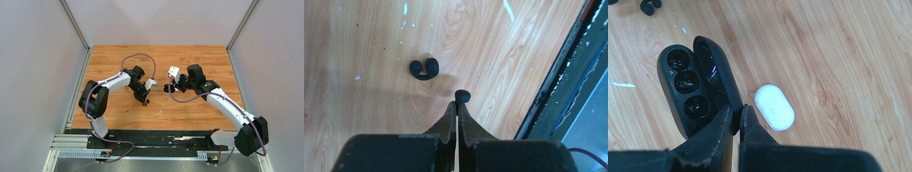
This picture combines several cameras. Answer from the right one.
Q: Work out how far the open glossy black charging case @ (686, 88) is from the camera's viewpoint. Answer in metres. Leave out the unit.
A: 0.137
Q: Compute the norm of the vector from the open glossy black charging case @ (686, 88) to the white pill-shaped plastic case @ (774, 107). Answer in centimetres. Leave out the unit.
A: 18.3
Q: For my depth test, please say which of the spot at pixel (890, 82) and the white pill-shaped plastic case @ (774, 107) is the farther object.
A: spot at pixel (890, 82)
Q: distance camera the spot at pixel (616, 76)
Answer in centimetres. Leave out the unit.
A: 27.4
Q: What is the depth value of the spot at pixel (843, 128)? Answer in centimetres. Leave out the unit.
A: 35.8
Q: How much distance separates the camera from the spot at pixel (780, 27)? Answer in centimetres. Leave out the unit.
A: 33.7
